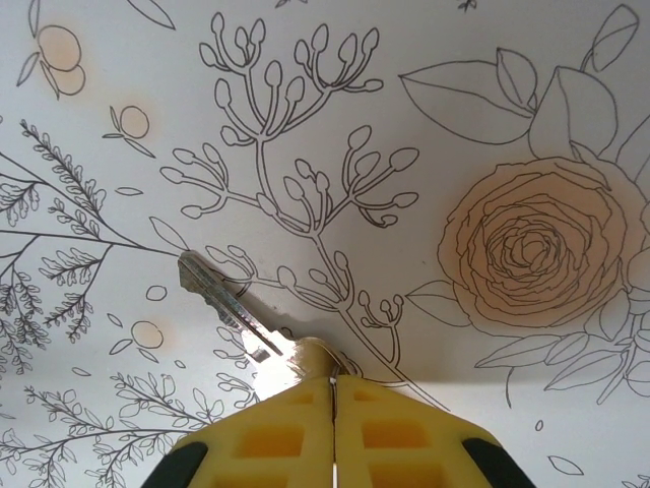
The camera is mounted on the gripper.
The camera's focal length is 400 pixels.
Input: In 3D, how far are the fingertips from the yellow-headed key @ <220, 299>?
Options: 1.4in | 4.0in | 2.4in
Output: 1.4in
